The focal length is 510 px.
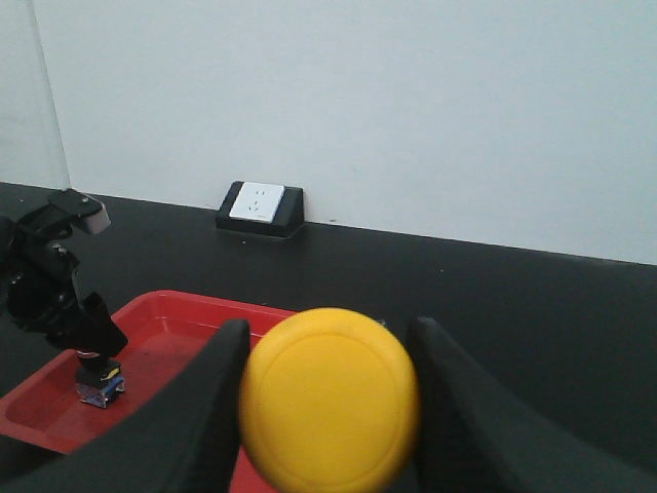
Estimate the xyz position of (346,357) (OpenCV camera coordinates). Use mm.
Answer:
(4, 26, 104)

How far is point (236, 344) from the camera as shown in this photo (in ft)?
0.335

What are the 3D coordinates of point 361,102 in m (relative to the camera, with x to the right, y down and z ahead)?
(0.057, -0.221, 0.879)

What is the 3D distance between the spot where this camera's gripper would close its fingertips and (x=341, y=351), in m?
0.017

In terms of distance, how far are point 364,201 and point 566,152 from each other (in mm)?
344

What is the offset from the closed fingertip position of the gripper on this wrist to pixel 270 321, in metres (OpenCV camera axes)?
(-0.072, 0.084, 0.510)

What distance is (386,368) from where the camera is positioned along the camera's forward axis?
0.339 ft

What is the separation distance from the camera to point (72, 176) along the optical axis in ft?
3.803

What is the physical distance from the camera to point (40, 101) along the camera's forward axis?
1102 millimetres

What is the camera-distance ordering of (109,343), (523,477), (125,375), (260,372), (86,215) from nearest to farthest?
(523,477)
(260,372)
(86,215)
(109,343)
(125,375)

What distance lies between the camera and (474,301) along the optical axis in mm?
720

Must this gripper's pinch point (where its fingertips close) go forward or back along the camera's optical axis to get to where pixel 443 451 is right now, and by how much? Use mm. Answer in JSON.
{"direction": "back", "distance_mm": 29}

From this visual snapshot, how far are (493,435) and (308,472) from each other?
1.58 inches

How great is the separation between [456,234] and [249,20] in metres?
0.522

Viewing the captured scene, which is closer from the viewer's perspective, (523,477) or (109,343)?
(523,477)

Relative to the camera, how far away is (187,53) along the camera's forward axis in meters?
0.948

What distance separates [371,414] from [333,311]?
0.023 metres

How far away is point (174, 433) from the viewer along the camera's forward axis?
7.3 cm

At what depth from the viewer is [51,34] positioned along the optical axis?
1025mm

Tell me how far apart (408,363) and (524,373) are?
52.9 cm

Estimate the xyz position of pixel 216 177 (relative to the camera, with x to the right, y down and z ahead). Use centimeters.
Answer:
(-22.9, -10.8, 103.6)

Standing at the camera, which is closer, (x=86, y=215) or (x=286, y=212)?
(x=86, y=215)

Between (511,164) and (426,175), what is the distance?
13.9cm

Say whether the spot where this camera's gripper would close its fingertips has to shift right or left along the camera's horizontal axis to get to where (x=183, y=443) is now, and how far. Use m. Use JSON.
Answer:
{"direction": "left", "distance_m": 0.020}

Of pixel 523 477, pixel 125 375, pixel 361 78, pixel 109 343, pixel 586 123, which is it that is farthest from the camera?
pixel 361 78

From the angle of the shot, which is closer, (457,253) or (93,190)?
(457,253)

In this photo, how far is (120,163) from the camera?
1.102m
